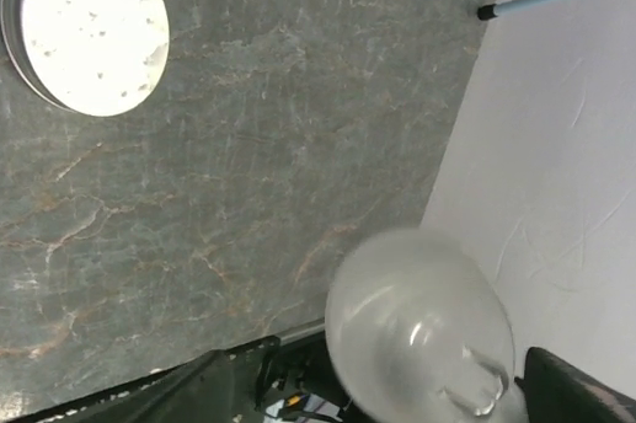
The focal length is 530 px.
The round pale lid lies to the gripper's left.
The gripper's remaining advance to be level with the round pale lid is 174 mm.
